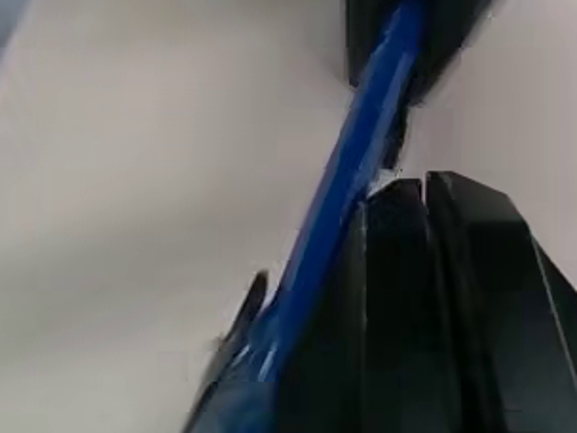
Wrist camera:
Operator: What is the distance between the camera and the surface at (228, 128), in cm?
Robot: 12.5 centimeters
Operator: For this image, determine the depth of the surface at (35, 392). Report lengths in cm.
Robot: 10.5 centimeters
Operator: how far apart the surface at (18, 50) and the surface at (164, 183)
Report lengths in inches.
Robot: 1.2 inches
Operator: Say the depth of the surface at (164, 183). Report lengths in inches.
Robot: 4.7 inches
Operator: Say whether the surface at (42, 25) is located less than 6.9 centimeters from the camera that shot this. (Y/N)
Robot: N
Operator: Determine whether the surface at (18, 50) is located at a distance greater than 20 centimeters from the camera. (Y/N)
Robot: N
